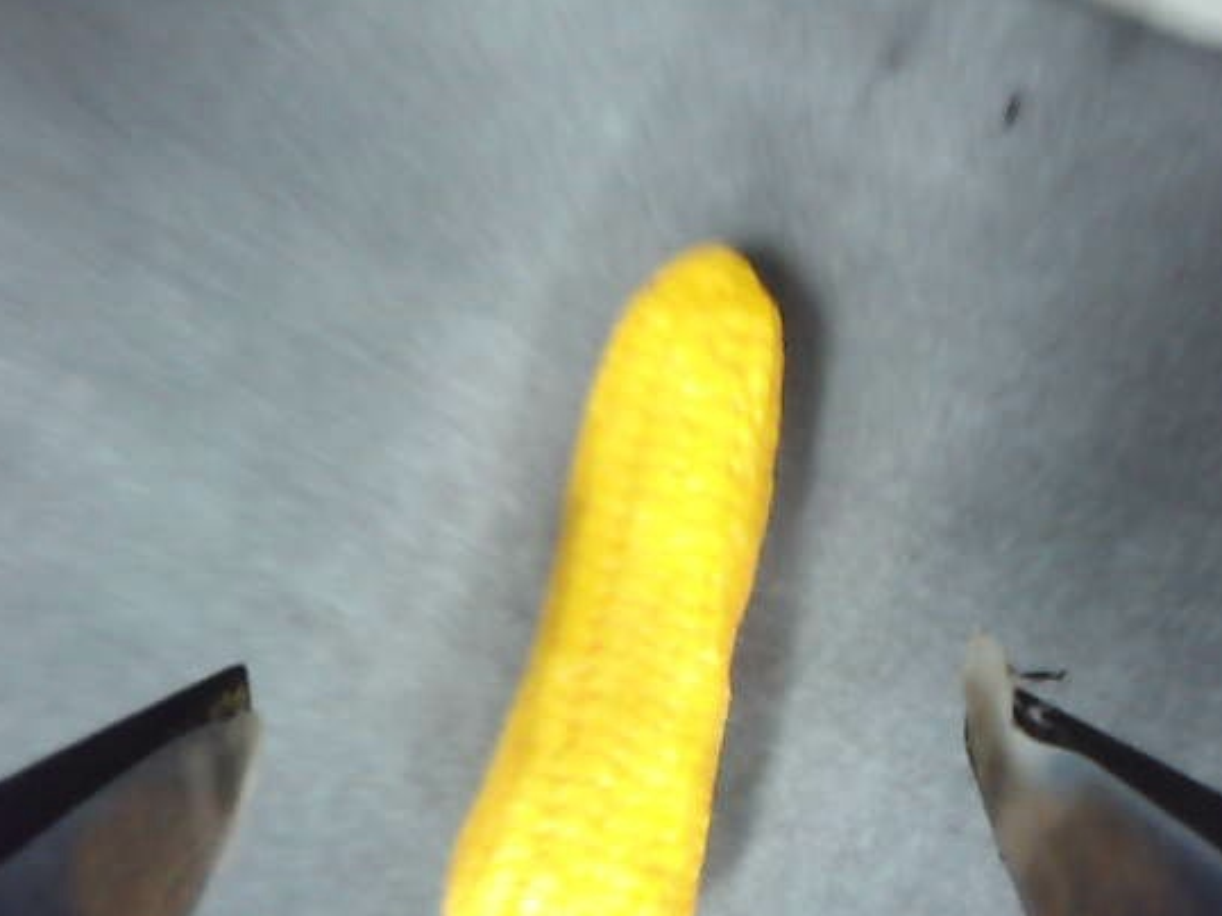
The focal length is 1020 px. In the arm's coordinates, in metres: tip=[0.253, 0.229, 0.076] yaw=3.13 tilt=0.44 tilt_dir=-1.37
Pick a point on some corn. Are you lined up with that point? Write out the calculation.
Corn: pixel (638, 615)
Where the gripper would land: (636, 671)
Gap right in the picture ≈ 0.000 m
Gap up in the picture ≈ 0.009 m
Picture right, in the arm's axes = (cos(yaw), sin(yaw)) = (cos(3.13), sin(3.13)) = (-1.000, 0.012)
Picture up, in the arm's axes = (-sin(yaw), cos(yaw)) = (-0.012, -1.000)
Move = gap right × picture right + gap up × picture up = 0.000 × (-1.000, 0.012) + 0.009 × (-0.012, -1.000) = (0.000, -0.009) m
New position = tip + move = (0.253, 0.229) + (0.000, -0.009) = (0.253, 0.220) m
Distance to move = √(0.000² + (-0.009)²) = 0.009 m
Lined up (within 0.02 m)? 0.009 < 0.02, so yes
